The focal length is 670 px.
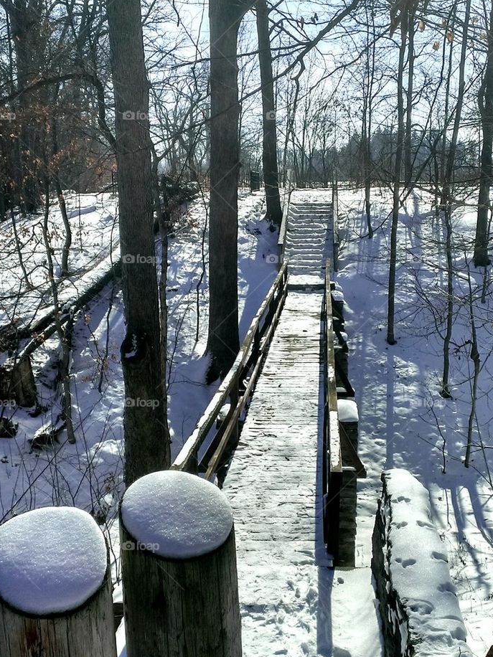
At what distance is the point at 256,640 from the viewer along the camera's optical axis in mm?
4456

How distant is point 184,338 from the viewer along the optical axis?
17561 millimetres

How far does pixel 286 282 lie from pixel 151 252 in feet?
41.2

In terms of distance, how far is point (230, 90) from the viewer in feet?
34.2

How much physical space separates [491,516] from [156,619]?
421 inches

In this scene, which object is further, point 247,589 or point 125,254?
point 125,254

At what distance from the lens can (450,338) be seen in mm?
17235

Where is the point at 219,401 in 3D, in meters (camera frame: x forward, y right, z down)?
(7.03, -0.28, 0.76)

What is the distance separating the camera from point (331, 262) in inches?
907

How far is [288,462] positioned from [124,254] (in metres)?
3.02

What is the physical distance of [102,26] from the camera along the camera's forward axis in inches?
631

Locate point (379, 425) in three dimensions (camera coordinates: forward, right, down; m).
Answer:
(14.55, 2.91, 2.12)

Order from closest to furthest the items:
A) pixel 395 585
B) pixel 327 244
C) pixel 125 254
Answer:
pixel 395 585 < pixel 125 254 < pixel 327 244

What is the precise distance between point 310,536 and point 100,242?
53.4ft

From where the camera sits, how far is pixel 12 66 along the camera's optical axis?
1560 centimetres

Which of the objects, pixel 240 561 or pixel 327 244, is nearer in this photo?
pixel 240 561

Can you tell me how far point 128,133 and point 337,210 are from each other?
19.7m

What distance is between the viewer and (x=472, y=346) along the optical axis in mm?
14209

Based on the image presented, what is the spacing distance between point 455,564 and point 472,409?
4.50m

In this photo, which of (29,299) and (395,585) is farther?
(29,299)

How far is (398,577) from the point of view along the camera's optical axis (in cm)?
395

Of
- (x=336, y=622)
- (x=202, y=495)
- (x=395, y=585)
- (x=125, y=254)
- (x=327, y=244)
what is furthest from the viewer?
(x=327, y=244)

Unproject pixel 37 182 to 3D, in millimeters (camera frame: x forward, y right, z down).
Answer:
(12014, -3627, -2531)
